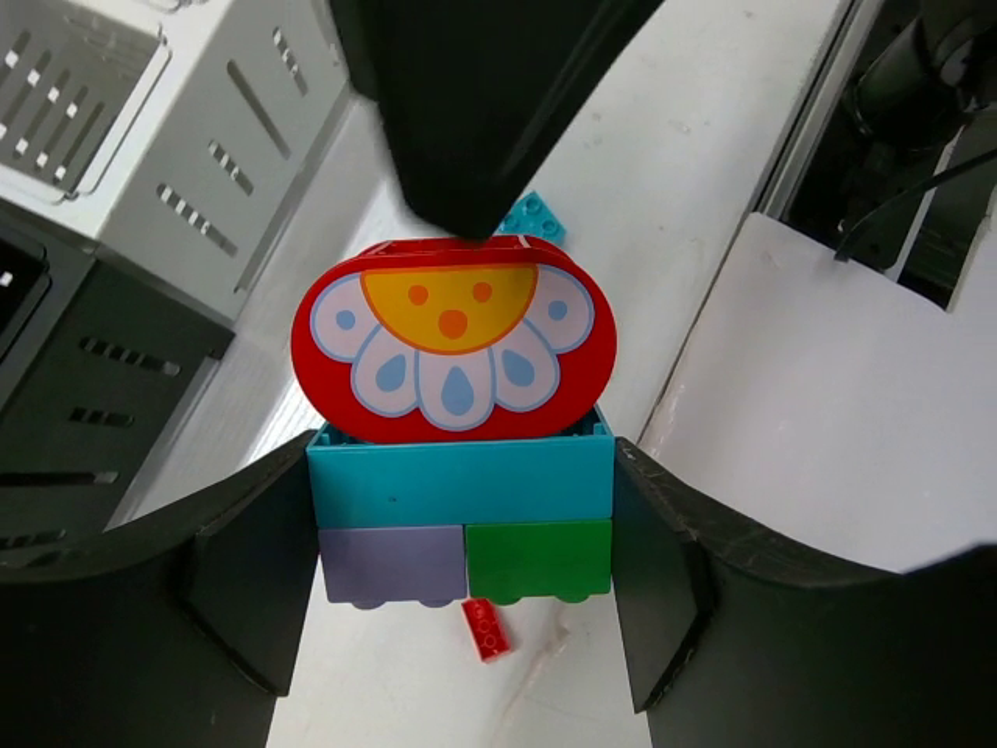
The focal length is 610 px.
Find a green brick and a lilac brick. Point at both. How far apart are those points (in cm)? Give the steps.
Green brick: at (546, 560), depth ≈ 13.3 cm
Lilac brick: at (379, 564), depth ≈ 13.3 cm
Difference in the image plane ≈ 3.6 cm
Depth difference = 13.3 - 13.3 = 0.0 cm
Distance = √(difference in the image plane² + depth difference²) = √(3.6² + 0.0²) = 3.6 cm
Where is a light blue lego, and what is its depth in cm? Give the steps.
Location: (555, 479)
Edge pixels: (312, 481), (612, 464)
Span in pixels = √((612 - 312)² + (481 - 464)²) = 300 px
Actual span ≈ 6.4 cm
Distance = focal length × actual span / span in pixels = 610 × 6.4 / 300 = 13.0 cm
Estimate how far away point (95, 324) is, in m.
0.245
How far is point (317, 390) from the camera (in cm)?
12.2
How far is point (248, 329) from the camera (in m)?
0.360
